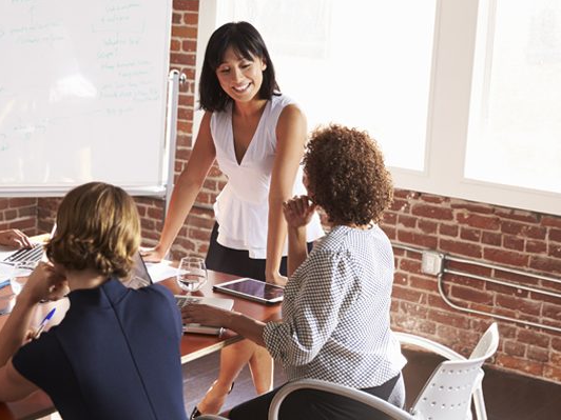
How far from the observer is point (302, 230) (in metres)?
3.18

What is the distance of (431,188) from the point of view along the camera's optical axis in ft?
16.5

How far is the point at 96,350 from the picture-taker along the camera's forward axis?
2079 millimetres

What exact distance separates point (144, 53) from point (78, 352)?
2.90 meters

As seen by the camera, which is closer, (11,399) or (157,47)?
(11,399)

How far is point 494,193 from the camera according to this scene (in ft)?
16.0

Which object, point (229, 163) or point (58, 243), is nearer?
point (58, 243)

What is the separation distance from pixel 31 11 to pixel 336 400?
260 cm

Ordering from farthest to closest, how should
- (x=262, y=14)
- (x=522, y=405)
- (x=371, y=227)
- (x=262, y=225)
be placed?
(x=262, y=14) → (x=522, y=405) → (x=262, y=225) → (x=371, y=227)

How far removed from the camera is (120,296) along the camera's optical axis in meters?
2.16

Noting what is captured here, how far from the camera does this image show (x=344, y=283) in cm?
258

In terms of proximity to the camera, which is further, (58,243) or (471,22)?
(471,22)

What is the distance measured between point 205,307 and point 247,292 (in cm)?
39

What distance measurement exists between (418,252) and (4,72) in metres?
2.25

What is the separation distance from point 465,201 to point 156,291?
299cm

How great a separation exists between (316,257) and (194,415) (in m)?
1.31

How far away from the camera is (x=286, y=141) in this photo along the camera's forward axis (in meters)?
3.47

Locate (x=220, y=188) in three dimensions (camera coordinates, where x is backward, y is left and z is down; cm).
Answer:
(-564, 34, -12)

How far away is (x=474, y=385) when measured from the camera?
104 inches

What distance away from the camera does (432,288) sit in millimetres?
5135

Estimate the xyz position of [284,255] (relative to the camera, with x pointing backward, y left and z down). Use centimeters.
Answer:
(-362, -1, 17)

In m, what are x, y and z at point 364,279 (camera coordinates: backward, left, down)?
(-2.61, -0.22, 0.18)

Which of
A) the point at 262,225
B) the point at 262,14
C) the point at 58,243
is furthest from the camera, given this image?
the point at 262,14
